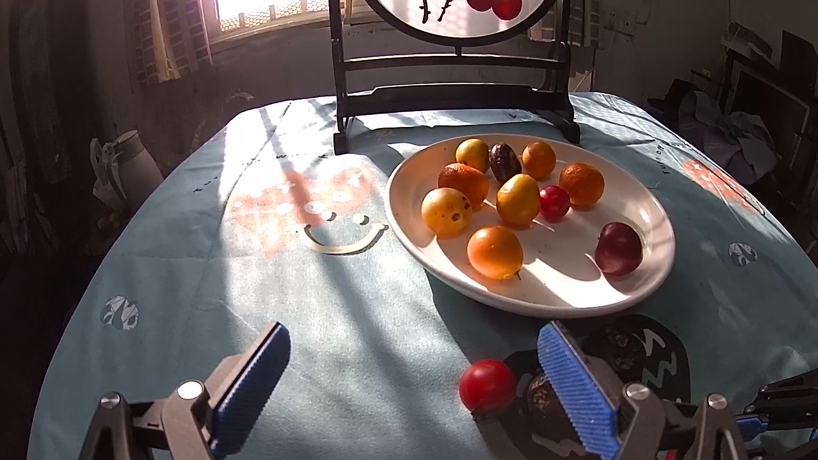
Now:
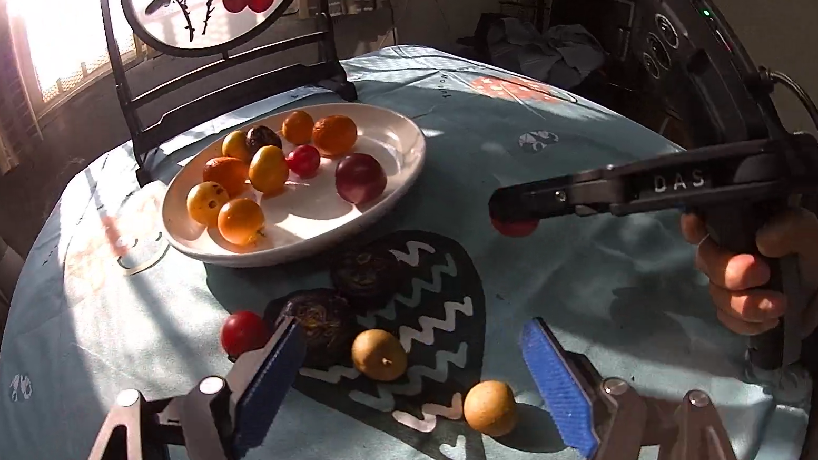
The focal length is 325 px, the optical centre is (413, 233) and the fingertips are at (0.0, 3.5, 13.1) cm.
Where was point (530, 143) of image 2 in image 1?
[737, 255]
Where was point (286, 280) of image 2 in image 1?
[531, 332]
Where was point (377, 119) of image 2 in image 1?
[619, 182]
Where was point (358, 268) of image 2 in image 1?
[619, 350]
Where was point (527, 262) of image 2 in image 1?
[732, 383]
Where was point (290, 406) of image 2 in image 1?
out of view
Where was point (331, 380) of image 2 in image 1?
[560, 452]
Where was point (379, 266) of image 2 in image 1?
[636, 353]
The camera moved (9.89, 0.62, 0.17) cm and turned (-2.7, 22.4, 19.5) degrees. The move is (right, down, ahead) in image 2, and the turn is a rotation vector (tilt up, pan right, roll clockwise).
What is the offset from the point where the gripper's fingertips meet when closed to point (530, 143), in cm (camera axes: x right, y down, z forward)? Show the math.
Same point in image 1: (737, 255)
Lens distortion: too large to triangulate
Depth by eye ≈ 31.4 cm
Right of the camera ≈ 12.3 cm
Down from the camera ≈ -9.4 cm
From the fingertips = (right, down, depth) - fingertips = (12.3, -9.4, 31.4) - (0.0, 3.5, 13.1) = (12.3, -12.9, 18.3) cm
Is that point where the fingertips would close? no
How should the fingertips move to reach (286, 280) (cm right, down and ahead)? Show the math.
Same point in image 1: (531, 332)
Lens distortion: too large to triangulate
Depth by eye ≈ 20.6 cm
Right of the camera ≈ -8.6 cm
Down from the camera ≈ 3.2 cm
From the fingertips = (right, down, depth) - fingertips = (-8.6, 3.2, 20.6) - (0.0, 3.5, 13.1) = (-8.6, -0.3, 7.5) cm
Is that point where the fingertips would close? no
